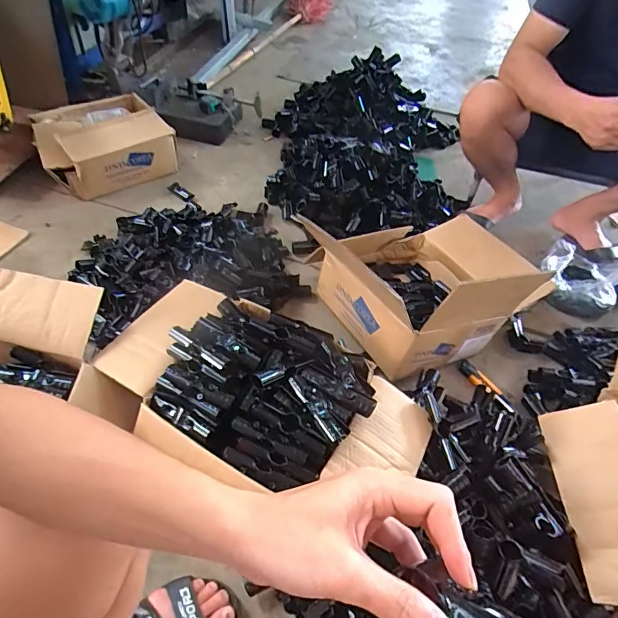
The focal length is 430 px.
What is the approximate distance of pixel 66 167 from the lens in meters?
1.150

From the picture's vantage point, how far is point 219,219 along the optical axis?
117.4cm

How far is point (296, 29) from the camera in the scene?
223.4 cm

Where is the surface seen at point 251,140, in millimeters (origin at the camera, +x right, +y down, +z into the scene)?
(-215, -617, 1585)

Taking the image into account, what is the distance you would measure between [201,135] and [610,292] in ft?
4.629

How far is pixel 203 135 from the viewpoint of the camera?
1.621 meters

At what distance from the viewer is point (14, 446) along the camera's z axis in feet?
0.891

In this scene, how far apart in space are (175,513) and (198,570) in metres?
0.510

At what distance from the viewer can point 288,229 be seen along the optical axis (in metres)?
1.252

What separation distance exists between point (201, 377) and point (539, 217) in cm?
135.2

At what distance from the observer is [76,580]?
1.013 feet

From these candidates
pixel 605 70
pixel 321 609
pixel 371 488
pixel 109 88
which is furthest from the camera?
pixel 109 88

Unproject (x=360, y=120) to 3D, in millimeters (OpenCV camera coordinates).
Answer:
(174, -642, 1491)

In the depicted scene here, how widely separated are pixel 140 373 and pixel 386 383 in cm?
44.2

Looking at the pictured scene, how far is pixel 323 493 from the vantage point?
256mm

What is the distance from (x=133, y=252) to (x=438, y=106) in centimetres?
146.6

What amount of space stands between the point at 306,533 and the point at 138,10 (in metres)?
1.670

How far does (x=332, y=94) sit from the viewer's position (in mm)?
1550

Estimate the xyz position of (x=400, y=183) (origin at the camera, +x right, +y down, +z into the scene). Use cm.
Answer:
(26.2, -36.4, 126.9)

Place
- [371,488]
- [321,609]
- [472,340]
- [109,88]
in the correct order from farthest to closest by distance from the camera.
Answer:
[109,88] > [472,340] > [321,609] > [371,488]

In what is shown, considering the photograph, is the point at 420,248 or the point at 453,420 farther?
the point at 420,248

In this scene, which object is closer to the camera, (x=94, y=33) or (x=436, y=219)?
(x=436, y=219)
